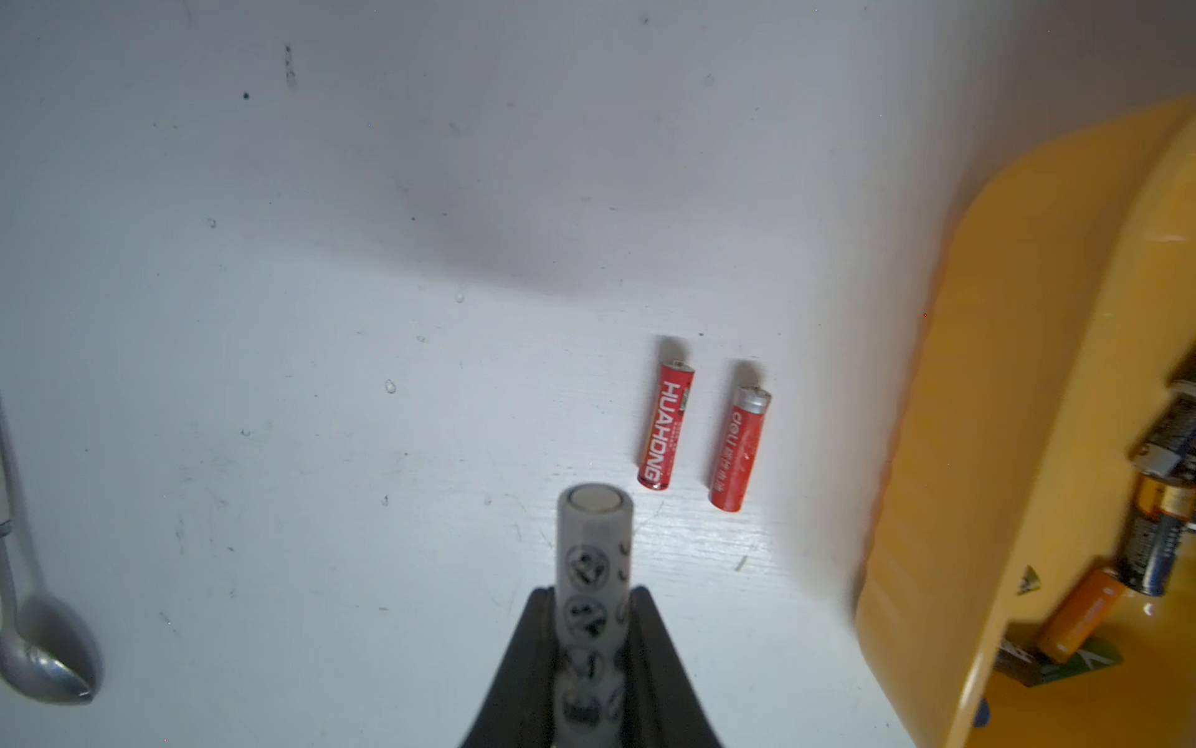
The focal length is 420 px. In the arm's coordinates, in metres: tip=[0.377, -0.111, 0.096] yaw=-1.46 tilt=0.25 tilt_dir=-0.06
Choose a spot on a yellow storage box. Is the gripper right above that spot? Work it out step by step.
Yellow storage box: at (1061, 328)
Spot straight below the gripper: (593, 604)
Offset right in the picture ≈ 0.123 m
Offset up in the picture ≈ 0.055 m
Picture right, in the arm's axes = (cos(yaw), sin(yaw)) = (cos(-1.46), sin(-1.46)) = (0.111, -0.994)
Picture up, in the arm's axes = (-sin(yaw), cos(yaw)) = (0.994, 0.111)
Move = offset right * picture right + offset up * picture up = 0.123 * (0.111, -0.994) + 0.055 * (0.994, 0.111) = (0.068, -0.116) m
Goal = tip + move = (0.377, -0.111) + (0.068, -0.116) = (0.445, -0.227) m
Distance to move = sqrt(0.068^2 + (-0.116)^2) = 0.134 m
Lined up (within 0.02 m)? 0.134 >= 0.02, so no
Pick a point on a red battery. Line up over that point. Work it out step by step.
Red battery: at (670, 401)
Spot straight below the gripper: (593, 604)
Offset right in the picture ≈ 0.032 m
Offset up in the picture ≈ 0.024 m
Picture right, in the arm's axes = (cos(yaw), sin(yaw)) = (cos(-1.46), sin(-1.46)) = (0.111, -0.994)
Picture up, in the arm's axes = (-sin(yaw), cos(yaw)) = (0.994, 0.111)
Move = offset right * picture right + offset up * picture up = 0.032 * (0.111, -0.994) + 0.024 * (0.994, 0.111) = (0.027, -0.029) m
Goal = tip + move = (0.377, -0.111) + (0.027, -0.029) = (0.404, -0.140) m
Distance to move = sqrt(0.027^2 + (-0.029)^2) = 0.040 m
Lined up to begin with (within 0.02 m)? 0.040 >= 0.02, so no
